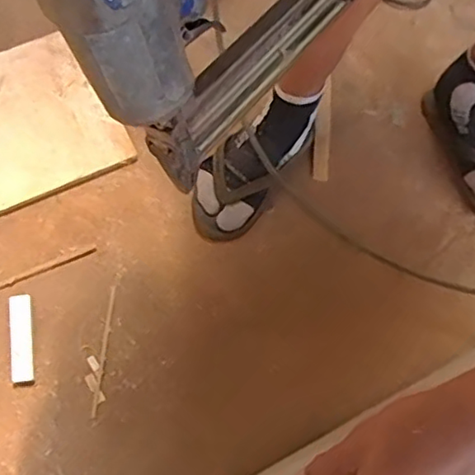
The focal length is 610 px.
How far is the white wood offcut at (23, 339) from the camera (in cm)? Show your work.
Opposite edges: (19, 294), (23, 384)
Physical size ~ 11.5 cm
Apparent size = sqrt((23 - 19)**2 + (384 - 294)**2) = 90 px
Distance = focal length * physical size / apparent size = 610 * 11.5 / 90 = 77.9 cm
